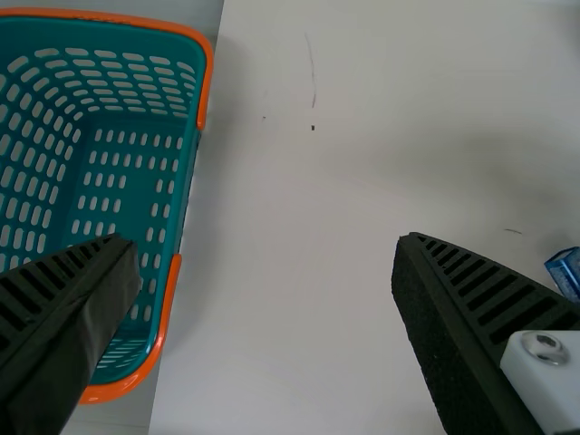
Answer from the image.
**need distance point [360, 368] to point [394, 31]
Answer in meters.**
Around 0.408 m.

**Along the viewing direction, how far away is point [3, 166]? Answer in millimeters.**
Around 411 mm.

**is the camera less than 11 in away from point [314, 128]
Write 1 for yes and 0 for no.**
0

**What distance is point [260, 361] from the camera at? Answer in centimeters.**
Around 35.2 cm.

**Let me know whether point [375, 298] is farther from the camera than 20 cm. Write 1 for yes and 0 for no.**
1

